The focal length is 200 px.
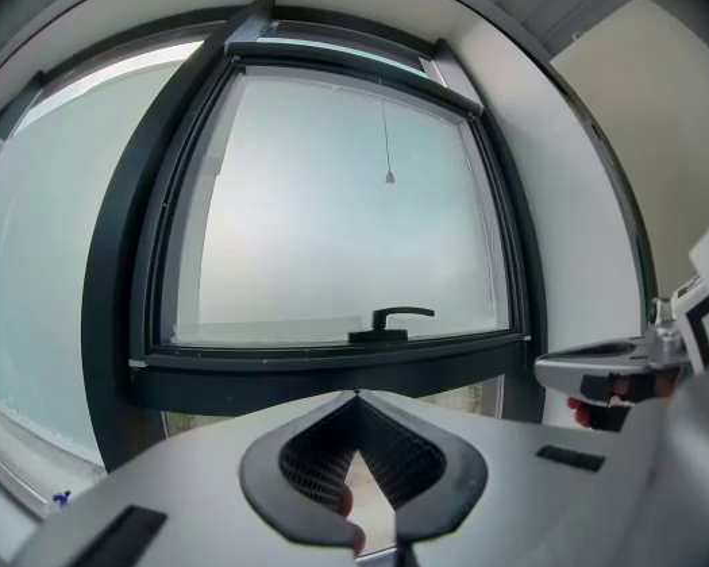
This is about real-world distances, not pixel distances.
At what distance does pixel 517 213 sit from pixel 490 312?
29.9 centimetres

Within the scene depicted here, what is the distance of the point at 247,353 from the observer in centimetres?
27.4

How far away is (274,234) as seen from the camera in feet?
1.24

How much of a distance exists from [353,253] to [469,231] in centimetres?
36.3

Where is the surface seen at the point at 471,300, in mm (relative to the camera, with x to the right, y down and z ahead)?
(310, 42, 492)

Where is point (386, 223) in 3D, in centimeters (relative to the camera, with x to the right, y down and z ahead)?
(7.4, -13.8, 45.6)

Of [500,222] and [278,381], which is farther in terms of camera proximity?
[500,222]

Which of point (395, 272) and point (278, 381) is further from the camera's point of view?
point (395, 272)

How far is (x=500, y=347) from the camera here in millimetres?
416

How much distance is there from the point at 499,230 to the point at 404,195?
297 millimetres

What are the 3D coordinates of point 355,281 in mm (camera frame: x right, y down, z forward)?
(3, -4, 408)

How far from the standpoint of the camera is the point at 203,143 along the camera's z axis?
33.5 cm

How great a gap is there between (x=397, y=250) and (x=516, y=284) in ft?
1.11

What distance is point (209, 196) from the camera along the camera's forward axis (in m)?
0.35

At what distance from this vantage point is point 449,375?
0.36 meters

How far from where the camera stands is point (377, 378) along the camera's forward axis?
318 mm

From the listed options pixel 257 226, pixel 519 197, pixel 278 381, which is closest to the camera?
pixel 278 381

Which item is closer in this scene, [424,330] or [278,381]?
[278,381]

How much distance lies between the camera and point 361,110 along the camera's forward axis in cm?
51.2

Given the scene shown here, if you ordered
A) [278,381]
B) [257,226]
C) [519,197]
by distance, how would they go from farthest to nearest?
[519,197] > [257,226] > [278,381]

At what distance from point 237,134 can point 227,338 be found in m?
0.46

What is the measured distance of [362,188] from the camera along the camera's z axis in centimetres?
45.6

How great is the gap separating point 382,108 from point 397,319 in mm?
644
